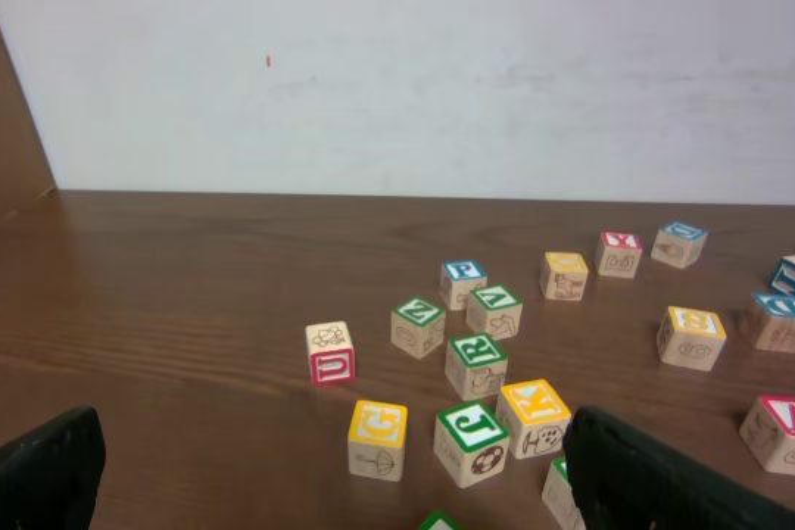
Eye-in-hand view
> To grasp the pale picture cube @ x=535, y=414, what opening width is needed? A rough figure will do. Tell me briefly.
The width of the pale picture cube @ x=535, y=414 is 0.04 meters.
